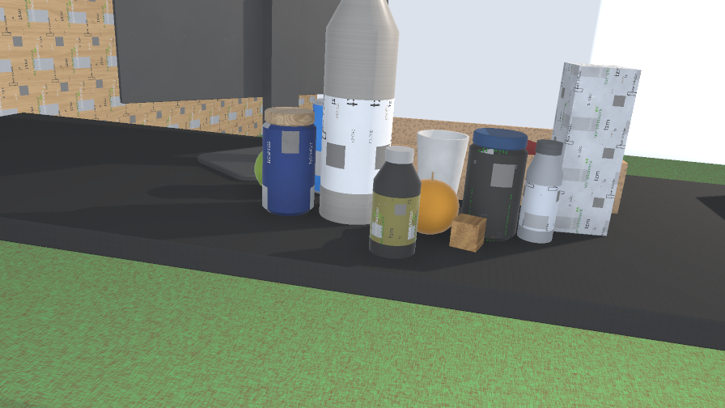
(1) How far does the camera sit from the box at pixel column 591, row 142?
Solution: 66.6cm.
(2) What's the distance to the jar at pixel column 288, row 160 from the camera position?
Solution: 67.2cm.
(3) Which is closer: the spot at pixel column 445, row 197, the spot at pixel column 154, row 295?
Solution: The spot at pixel column 445, row 197.
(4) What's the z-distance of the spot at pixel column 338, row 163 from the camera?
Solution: 66.6cm.
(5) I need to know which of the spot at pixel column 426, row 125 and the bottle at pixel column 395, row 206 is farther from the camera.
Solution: The spot at pixel column 426, row 125.
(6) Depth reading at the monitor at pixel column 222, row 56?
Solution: 83.3cm.
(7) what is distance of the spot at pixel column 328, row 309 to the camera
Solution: 197.6cm.
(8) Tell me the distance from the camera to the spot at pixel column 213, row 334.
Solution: 177.5cm.
